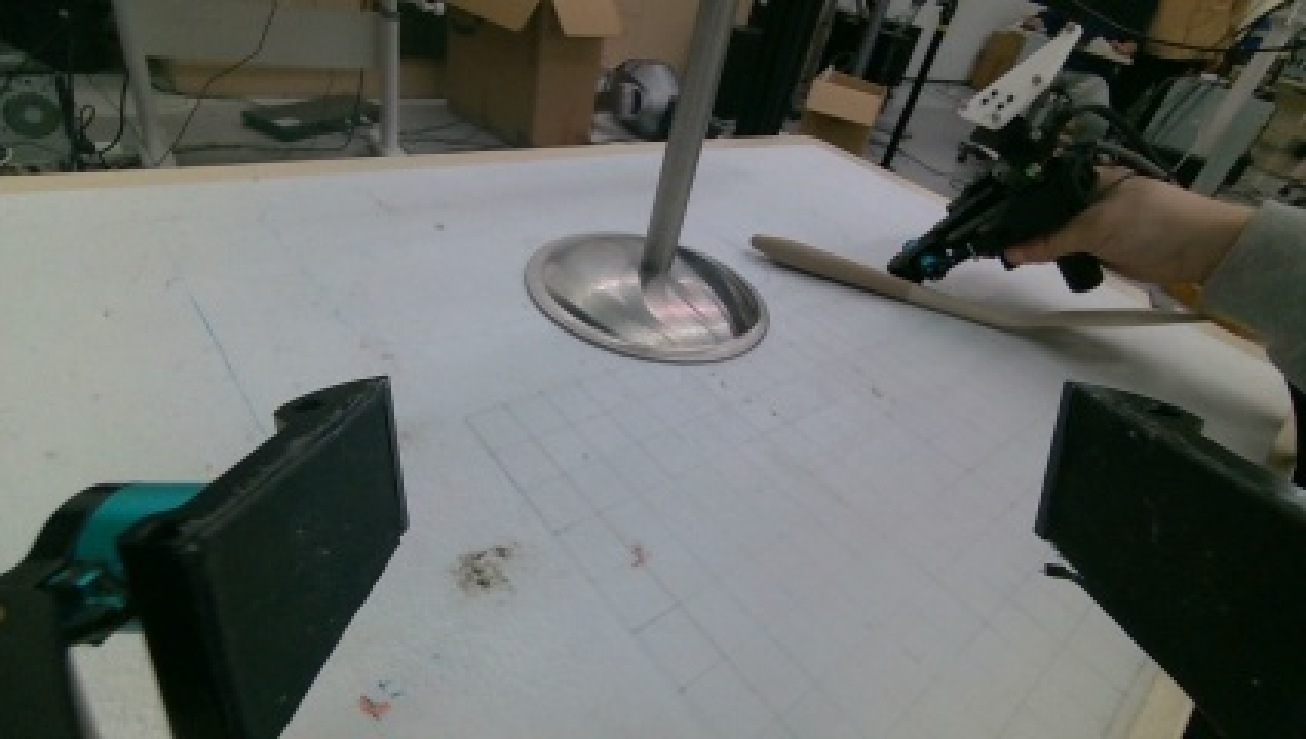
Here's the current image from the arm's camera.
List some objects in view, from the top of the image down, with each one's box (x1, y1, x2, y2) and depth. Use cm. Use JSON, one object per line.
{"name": "cardboard box", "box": [447, 0, 619, 145], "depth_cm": 211.3}
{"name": "silver metal pole stand", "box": [527, 0, 767, 363], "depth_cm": 39.4}
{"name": "silver metal pole stand", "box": [370, 0, 404, 157], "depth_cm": 189.3}
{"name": "silver metal pole stand", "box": [114, 0, 176, 169], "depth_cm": 156.9}
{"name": "cardboard box", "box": [801, 71, 887, 157], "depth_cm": 255.7}

